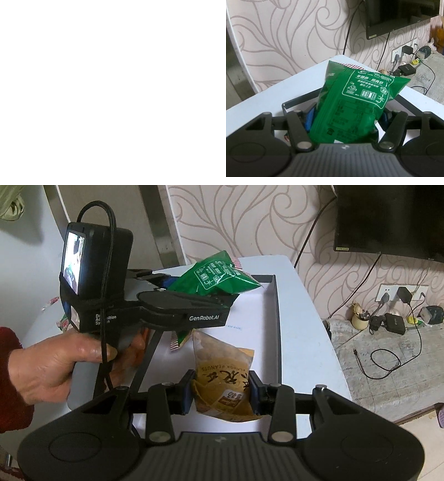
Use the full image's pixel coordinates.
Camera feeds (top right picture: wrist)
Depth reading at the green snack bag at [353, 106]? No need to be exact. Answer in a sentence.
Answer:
The estimated depth of the green snack bag at [353, 106] from the camera is 11 centimeters.
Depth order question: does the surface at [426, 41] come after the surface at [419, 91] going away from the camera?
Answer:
Yes
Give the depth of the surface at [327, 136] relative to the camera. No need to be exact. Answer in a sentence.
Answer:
Relative to the camera, the surface at [327, 136] sits at a depth of 10 centimeters.
